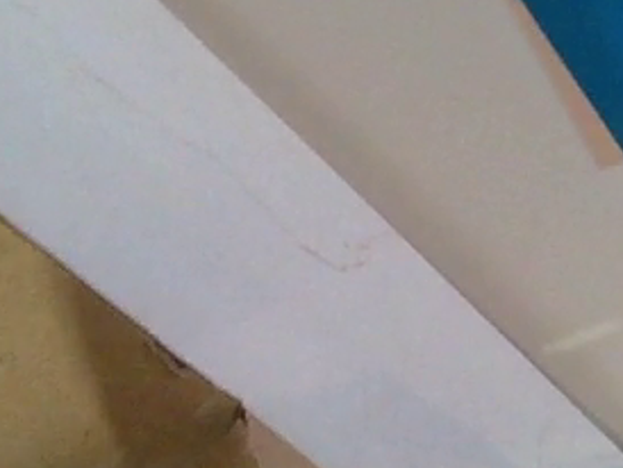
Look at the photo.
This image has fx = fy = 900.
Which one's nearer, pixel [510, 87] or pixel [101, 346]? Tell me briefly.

Comparing pixel [510, 87] with pixel [101, 346], the nearer to the camera is pixel [101, 346].

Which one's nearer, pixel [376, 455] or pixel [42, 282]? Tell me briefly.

Comparing pixel [376, 455] with pixel [42, 282], the nearer to the camera is pixel [42, 282].

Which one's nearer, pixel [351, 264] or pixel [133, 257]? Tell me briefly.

Comparing pixel [351, 264] with pixel [133, 257], the nearer to the camera is pixel [133, 257].

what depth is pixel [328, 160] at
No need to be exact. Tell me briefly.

Seen from the camera, pixel [328, 160] lies at a depth of 20 inches.

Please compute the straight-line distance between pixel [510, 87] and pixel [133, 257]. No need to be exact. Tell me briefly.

Measured point to point, pixel [510, 87] and pixel [133, 257] are 9 inches apart.

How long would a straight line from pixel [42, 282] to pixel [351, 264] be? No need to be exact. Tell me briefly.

In the real scene, pixel [42, 282] and pixel [351, 264] are separated by 14 inches, point to point.

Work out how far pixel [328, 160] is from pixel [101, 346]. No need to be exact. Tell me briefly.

The straight-line distance between pixel [328, 160] and pixel [101, 346] is 16 inches.

